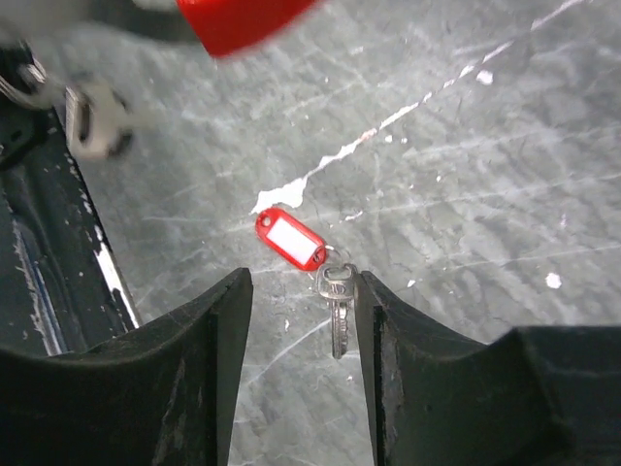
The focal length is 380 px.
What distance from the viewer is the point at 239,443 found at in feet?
0.726

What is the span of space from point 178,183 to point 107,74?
0.356 ft

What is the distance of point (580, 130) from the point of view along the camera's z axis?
7.45 inches

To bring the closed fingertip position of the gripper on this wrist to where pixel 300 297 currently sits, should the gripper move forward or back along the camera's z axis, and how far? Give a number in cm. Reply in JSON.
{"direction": "forward", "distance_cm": 7.1}

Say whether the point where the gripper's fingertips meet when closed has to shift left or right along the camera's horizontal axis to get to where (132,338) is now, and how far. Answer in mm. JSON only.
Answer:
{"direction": "left", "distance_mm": 37}

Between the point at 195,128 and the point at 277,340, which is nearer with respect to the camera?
the point at 277,340

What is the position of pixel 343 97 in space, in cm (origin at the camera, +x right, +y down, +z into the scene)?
(1.6, -7.9, 22.6)

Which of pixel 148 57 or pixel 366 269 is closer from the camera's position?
pixel 366 269

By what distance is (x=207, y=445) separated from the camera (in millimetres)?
89

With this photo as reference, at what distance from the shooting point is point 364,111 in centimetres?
22.1

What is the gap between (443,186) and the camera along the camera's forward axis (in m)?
0.205

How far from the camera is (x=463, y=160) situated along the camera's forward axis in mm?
203

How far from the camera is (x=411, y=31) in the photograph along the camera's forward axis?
0.717 feet

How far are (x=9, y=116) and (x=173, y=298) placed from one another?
19.7 cm

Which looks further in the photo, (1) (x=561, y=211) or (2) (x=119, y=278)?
(2) (x=119, y=278)

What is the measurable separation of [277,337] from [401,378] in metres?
0.163

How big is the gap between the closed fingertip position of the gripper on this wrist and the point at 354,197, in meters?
0.080

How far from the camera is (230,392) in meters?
0.112

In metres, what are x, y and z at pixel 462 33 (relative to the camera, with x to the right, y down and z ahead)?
(0.080, -0.110, 0.210)

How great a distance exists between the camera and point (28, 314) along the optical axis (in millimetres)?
269

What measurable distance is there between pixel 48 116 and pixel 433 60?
282 millimetres

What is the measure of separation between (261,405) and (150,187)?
15.7 centimetres

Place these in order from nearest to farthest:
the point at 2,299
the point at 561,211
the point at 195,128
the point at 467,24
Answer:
the point at 561,211 < the point at 467,24 < the point at 195,128 < the point at 2,299

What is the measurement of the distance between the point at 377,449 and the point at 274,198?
0.160m

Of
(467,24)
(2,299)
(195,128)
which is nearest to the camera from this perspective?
(467,24)

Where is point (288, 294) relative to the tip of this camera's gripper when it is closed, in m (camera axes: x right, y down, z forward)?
(-0.014, 0.021, 0.073)

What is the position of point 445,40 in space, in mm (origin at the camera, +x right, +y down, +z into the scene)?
(72, -107, 213)
